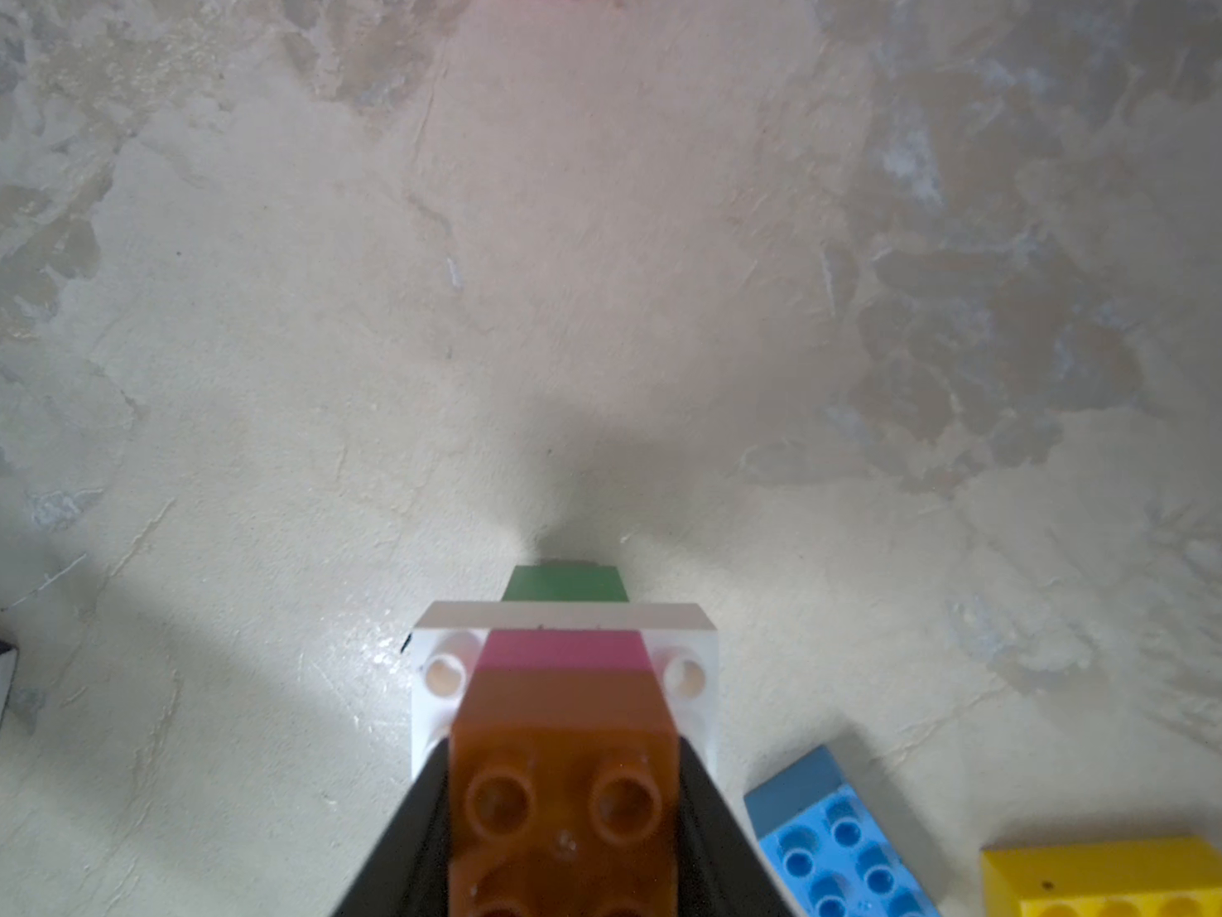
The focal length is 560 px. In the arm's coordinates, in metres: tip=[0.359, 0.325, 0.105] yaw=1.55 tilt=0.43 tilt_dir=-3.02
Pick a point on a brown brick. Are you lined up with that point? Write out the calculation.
Brown brick: at (562, 818)
Where the gripper would land: (568, 778)
Offset right in the image ≈ 0.000 m
Offset up in the image ≈ 0.001 m
Image right, in the arm's axes = (cos(yaw), sin(yaw)) = (cos(1.55), sin(1.55)) = (0.021, 1.000)
Image up, in the arm's axes = (-sin(yaw), cos(yaw)) = (-1.000, 0.021)
Move = offset right * image right + offset up * image up = 0.000 * (0.021, 1.000) + 0.001 * (-1.000, 0.021) = (-0.001, 0.000) m
New position = tip + move = (0.359, 0.325) + (-0.001, 0.000) = (0.358, 0.325) m
Length of the move = sqrt((-0.001)^2 + 0.000^2) = 0.001 m
Lined up (within 0.02 m)? 0.001 < 0.02, so yes
